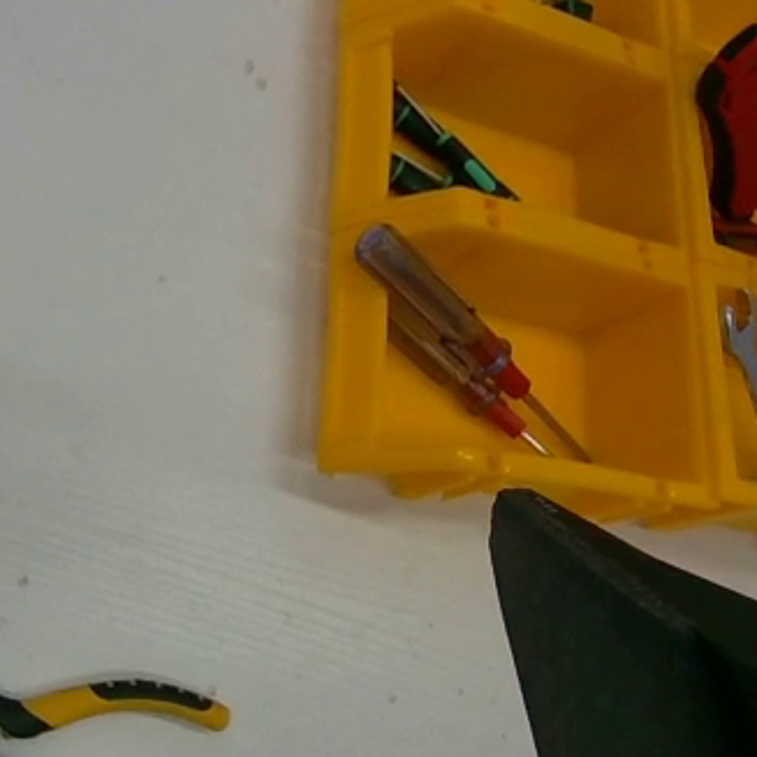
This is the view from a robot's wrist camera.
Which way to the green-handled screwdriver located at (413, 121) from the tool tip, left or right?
right
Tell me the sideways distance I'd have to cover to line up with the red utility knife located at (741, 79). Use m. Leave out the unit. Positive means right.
0.25
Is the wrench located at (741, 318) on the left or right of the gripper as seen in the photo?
right
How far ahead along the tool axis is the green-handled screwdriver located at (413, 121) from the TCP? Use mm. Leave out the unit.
340
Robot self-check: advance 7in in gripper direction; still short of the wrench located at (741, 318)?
Yes
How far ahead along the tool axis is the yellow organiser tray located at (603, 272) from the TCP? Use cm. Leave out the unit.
24
